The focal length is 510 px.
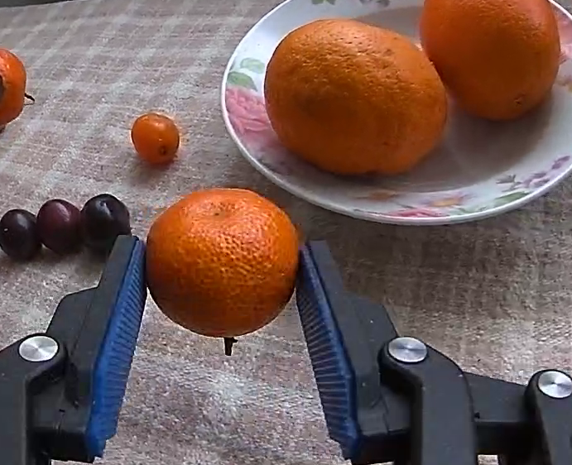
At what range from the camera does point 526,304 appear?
0.174m

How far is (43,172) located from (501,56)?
24.3 cm

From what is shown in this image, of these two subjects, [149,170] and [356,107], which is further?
[149,170]

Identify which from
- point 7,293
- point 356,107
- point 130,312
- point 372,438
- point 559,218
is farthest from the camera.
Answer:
point 7,293

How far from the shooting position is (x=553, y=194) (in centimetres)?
19.7

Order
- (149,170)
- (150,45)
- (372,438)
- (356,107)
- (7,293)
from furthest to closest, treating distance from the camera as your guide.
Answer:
(150,45)
(149,170)
(7,293)
(356,107)
(372,438)

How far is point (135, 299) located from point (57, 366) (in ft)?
0.100

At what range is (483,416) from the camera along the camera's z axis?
75 millimetres

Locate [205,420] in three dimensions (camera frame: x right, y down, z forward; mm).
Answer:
(-26, 67, 168)

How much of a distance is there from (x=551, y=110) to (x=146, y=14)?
0.297m

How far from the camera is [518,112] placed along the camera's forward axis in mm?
198

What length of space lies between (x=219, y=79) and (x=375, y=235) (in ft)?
0.473

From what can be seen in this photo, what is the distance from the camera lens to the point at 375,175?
0.197 metres

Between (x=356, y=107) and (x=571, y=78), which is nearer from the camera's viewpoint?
(x=356, y=107)

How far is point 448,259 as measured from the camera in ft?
0.629

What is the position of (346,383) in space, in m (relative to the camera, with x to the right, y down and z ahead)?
(0.010, 0.024, 0.079)

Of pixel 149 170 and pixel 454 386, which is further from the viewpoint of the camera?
pixel 149 170

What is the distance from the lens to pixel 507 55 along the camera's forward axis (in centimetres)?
17.8

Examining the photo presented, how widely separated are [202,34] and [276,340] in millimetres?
226

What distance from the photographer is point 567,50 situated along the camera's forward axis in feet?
0.670

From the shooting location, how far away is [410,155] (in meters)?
0.182

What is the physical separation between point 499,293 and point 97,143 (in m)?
0.222

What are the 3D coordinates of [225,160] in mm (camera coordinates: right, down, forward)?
(-30, -35, 247)
